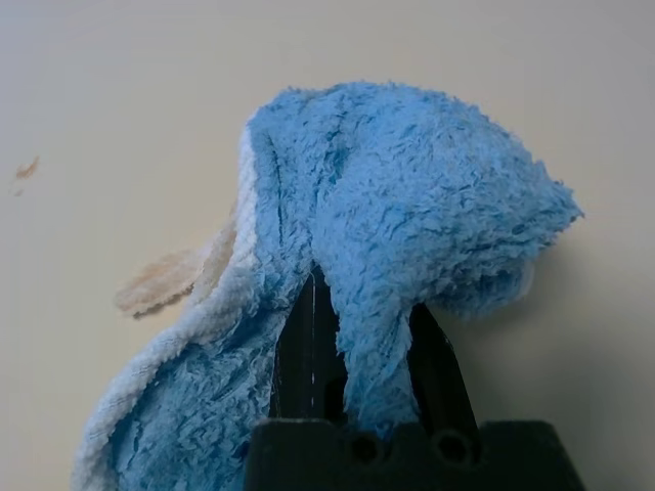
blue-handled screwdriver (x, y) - Not in frame
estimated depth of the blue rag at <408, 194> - 85 mm
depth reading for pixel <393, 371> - 78 mm
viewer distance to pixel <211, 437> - 95 mm
